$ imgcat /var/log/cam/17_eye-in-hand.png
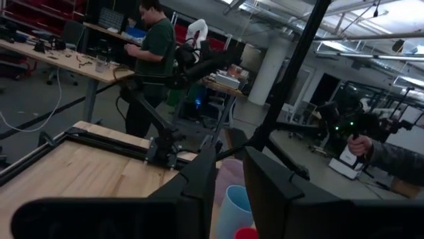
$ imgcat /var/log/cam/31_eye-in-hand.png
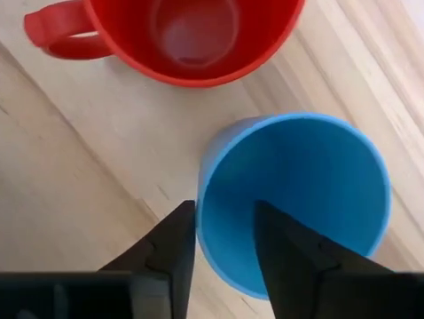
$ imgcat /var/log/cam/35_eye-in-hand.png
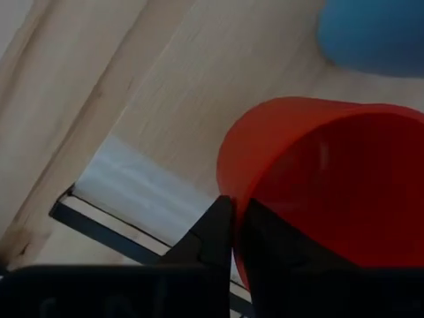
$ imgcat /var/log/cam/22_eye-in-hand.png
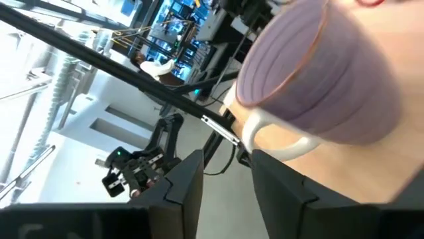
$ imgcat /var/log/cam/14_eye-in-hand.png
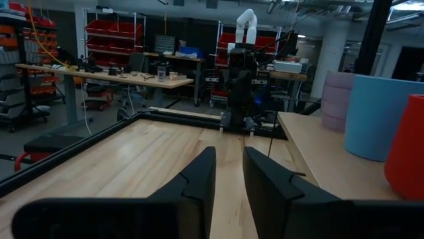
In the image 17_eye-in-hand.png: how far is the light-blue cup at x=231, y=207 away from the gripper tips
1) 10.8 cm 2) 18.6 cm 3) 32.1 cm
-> 3
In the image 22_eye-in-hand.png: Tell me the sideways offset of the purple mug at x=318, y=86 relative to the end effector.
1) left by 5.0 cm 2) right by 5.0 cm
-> 2
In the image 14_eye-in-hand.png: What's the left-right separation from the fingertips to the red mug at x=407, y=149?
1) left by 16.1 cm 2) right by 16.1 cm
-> 2
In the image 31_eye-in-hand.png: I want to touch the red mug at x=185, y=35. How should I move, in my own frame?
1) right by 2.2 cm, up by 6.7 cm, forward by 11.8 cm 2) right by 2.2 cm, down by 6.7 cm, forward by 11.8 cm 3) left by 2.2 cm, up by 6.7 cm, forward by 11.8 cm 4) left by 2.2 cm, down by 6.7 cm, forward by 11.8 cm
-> 3
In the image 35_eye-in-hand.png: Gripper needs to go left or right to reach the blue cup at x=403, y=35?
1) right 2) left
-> 1
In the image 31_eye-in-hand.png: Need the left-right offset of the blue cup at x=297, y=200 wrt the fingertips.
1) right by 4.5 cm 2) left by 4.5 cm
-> 1
